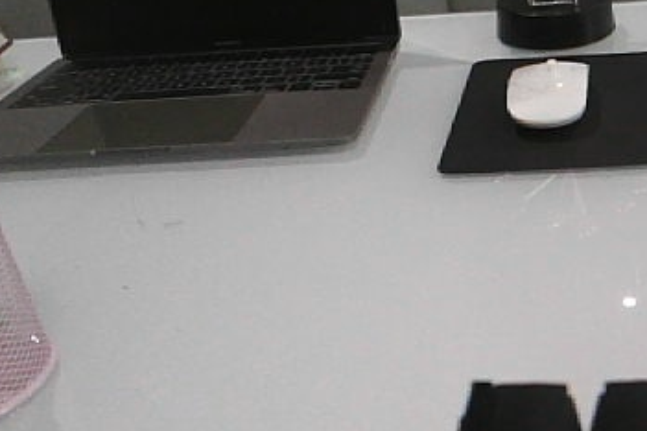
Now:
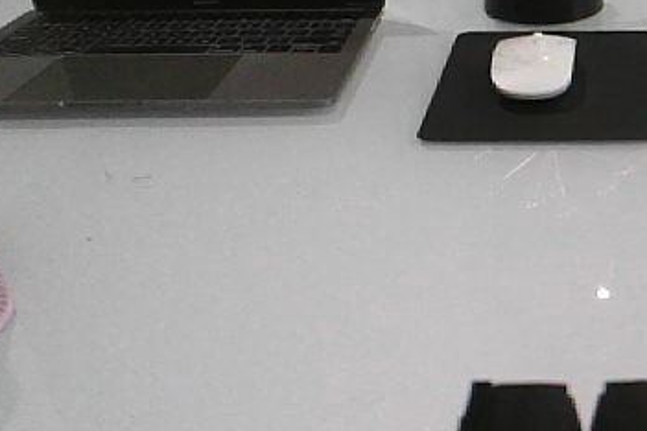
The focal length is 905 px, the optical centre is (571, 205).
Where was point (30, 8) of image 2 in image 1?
[58, 56]
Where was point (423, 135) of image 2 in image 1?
[443, 167]
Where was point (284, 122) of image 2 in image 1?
[308, 160]
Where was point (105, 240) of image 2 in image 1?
[141, 286]
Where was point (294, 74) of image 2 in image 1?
[315, 112]
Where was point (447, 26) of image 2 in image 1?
[462, 55]
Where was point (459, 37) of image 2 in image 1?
[475, 66]
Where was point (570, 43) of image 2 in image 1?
[583, 69]
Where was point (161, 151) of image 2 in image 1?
[190, 195]
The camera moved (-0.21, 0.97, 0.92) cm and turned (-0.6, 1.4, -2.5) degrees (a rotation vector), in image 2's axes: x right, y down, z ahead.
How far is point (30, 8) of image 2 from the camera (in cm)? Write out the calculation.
In image 1: (58, 56)
Lens distortion: too large to triangulate
Depth ≈ 81.4 cm
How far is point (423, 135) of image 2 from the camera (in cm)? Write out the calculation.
In image 1: (443, 167)
Lens distortion: small
Corrected for the turn = (443, 167) rotated by (0.6, -1.4, 2.5) degrees = (422, 151)
Shift in y = 151 - 135 = 16 px
Pixels from centre = 151 - 205 = -54 px
Depth = (focal length × move down - pixels from centre × move ahead) / shift = (905 × 0.97 - (-54) × 0.92) / 16 = (877.85 - (-49.68)) / 16 = 927.53 / 16 = 58.0 cm
